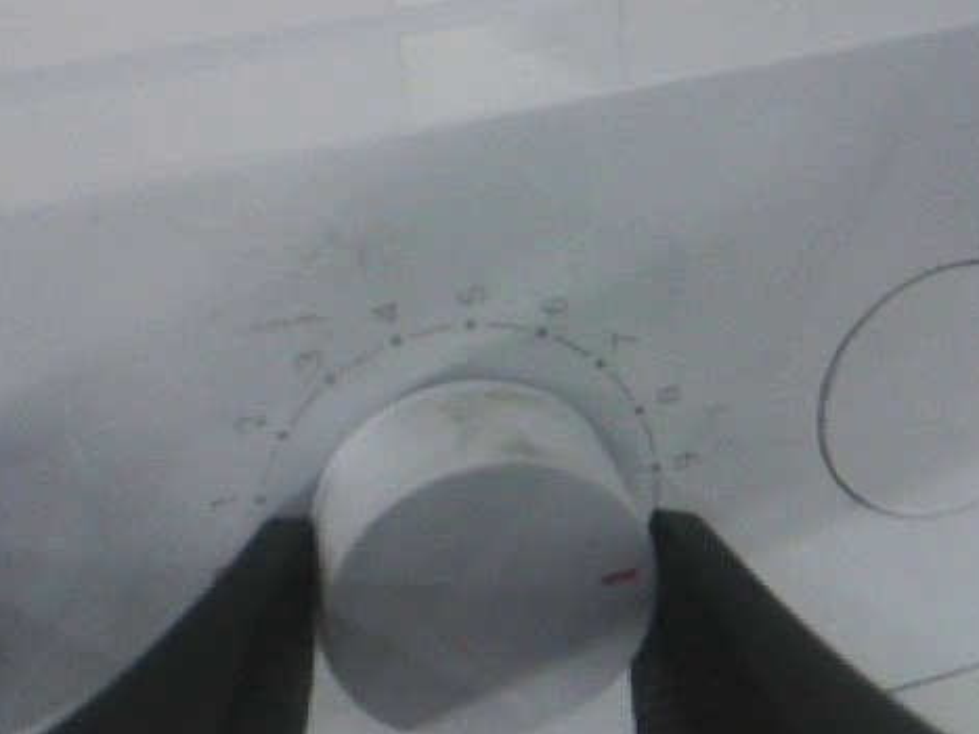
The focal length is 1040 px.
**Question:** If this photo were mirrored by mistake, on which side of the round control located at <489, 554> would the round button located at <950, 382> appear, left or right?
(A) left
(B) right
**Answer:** (A) left

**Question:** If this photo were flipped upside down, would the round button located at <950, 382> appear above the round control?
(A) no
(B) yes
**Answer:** (A) no

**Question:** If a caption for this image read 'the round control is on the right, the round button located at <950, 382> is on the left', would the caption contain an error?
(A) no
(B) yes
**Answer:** (B) yes

